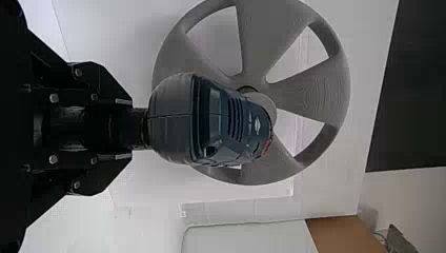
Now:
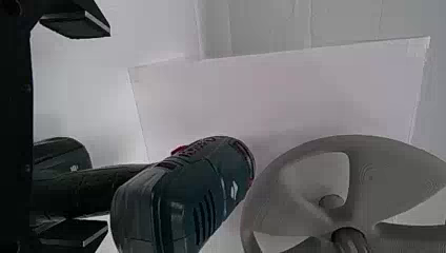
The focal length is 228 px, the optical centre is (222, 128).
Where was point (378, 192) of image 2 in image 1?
[257, 36]
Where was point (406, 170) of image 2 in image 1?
[276, 11]
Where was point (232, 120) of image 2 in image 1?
[144, 1]
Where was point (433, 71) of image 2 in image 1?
[354, 22]
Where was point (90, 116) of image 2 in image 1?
out of view
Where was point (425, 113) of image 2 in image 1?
[348, 61]
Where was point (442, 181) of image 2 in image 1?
[302, 20]
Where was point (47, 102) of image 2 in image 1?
out of view
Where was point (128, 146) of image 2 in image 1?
[34, 15]
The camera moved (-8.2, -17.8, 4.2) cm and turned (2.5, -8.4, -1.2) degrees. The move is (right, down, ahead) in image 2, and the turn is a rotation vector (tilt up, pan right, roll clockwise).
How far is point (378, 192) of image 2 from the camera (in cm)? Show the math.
Match in image 1: (257, 36)
Lens distortion: small
Without the rotation = (257, 36) rotated by (-2.5, 8.4, 1.2) degrees = (293, 46)
Disparity in y = 46 - 192 = -146 px
Pixels from centre = 46 - 128 = -82 px
Depth = (focal length · move down - pixels from centre · move ahead) / disparity = (228 · (-17.8) - (-82) · 4.2) / (-146) = (-4058.4 - (-344.4)) / (-146) = -3714 / (-146) = 25.4 cm
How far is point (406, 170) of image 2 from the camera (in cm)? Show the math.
Match in image 1: (276, 11)
Lens distortion: small
Without the rotation = (276, 11) rotated by (-2.5, 8.4, 1.2) degrees = (314, 20)
Disparity in y = 20 - 170 = -150 px
Pixels from centre = 20 - 128 = -108 px
Depth = (focal length · move down - pixels from centre · move ahead) / disparity = (228 · (-17.8) - (-108) · 4.2) / (-150) = (-4058.4 - (-453.6)) / (-150) = -3604.8 / (-150) = 24.0 cm
